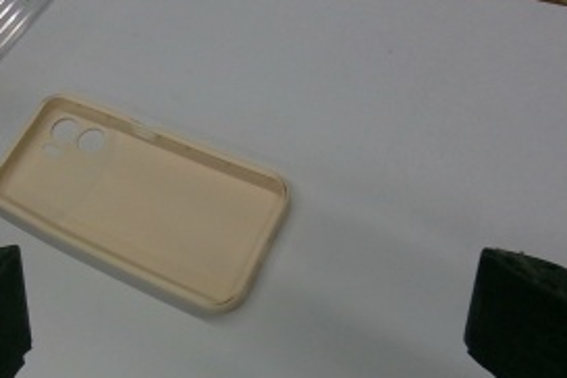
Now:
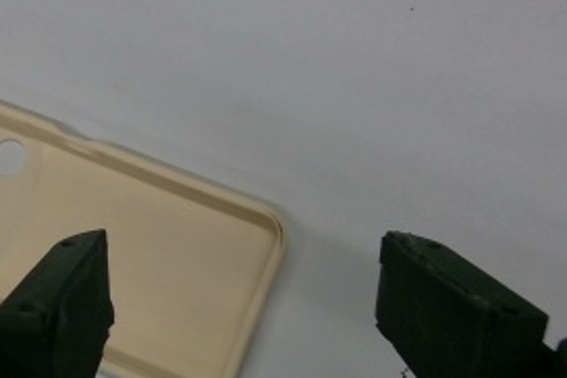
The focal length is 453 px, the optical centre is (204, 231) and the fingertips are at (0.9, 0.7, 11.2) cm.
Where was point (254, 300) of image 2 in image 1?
[259, 242]
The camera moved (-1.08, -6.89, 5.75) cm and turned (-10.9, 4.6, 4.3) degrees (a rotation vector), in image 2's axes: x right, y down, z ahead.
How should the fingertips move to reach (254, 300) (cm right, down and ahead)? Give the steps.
In image 1: (259, 242)
Lens distortion: small
Without the rotation = (259, 242) rotated by (10.9, -4.6, -4.3) degrees = (220, 153)
Parallax in y = 153 - 300 = -147 px
Pixels from centre = 153 - 231 = -78 px
Depth = (focal length * move down - pixels from centre * move ahead) / parallax = (453 * (-6.89) - (-78) * 5.75) / (-147) = (-3121.17 - (-448.5)) / (-147) = -2672.67 / (-147) = 18.2 cm
Right of the camera = (x - centre x) * depth / focal length = (254 - 204) * 18.2 / 453 = 2.0 cm
Down from the camera = (y - centre y) * depth / focal length = (300 - 231) * 18.2 / 453 = 2.8 cm
From the fingertips = (right, down, depth) - fingertips = (2.0, 2.8, 18.2) - (0.9, 0.7, 11.2) = (1.1, 2.1, 7.0) cm
Would closing now pinch that exact spot? no
